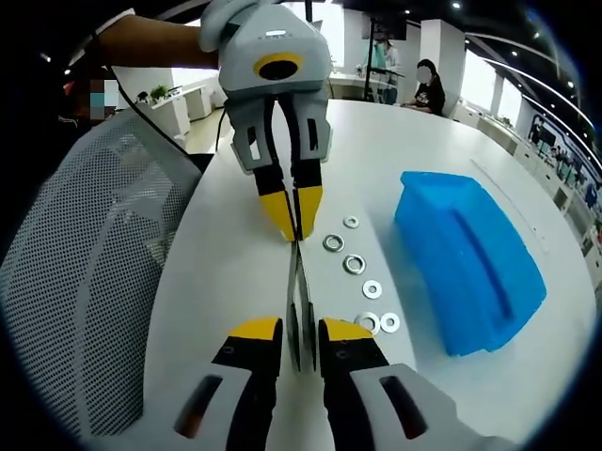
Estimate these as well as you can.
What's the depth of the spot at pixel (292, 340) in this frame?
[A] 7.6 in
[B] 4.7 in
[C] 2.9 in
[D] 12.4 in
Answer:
B
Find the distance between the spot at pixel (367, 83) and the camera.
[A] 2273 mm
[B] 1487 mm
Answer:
B
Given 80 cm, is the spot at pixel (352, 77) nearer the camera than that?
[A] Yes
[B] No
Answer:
B
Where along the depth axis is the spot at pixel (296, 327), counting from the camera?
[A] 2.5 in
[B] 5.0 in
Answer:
B
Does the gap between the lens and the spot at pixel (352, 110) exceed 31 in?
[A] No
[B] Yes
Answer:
A
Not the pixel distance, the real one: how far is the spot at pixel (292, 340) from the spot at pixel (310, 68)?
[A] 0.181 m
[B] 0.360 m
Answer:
A
